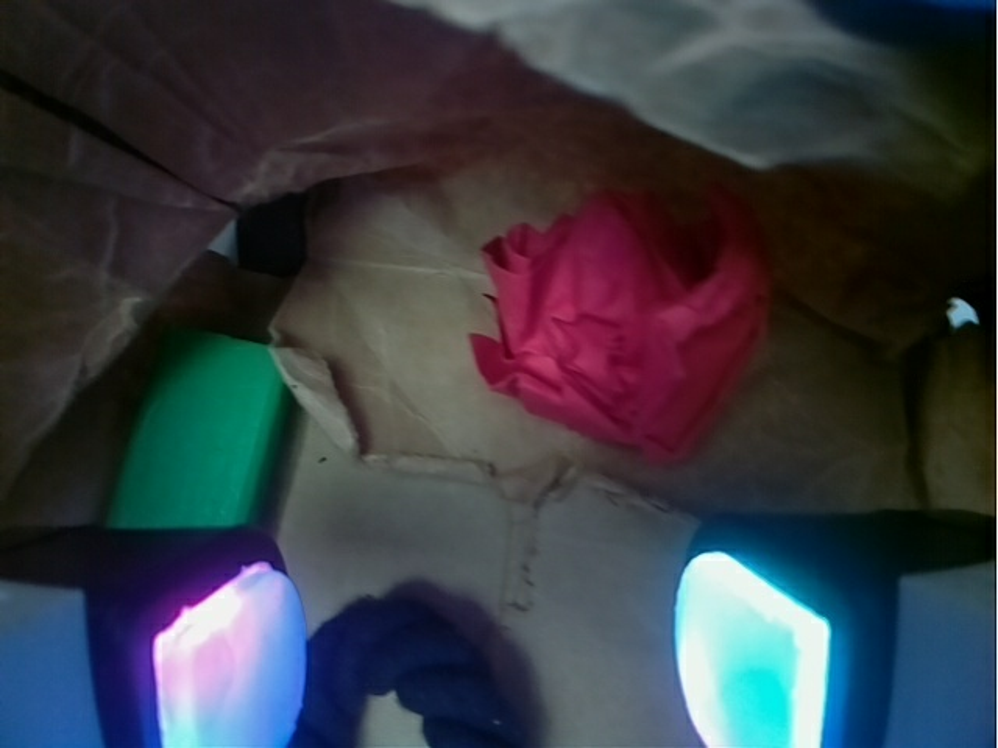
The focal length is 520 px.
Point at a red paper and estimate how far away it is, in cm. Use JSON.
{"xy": [624, 321], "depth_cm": 8.3}
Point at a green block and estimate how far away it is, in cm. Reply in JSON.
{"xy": [203, 429], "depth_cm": 11.0}
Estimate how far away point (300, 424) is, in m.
0.125
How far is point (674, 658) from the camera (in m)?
0.105
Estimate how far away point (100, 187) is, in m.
0.064
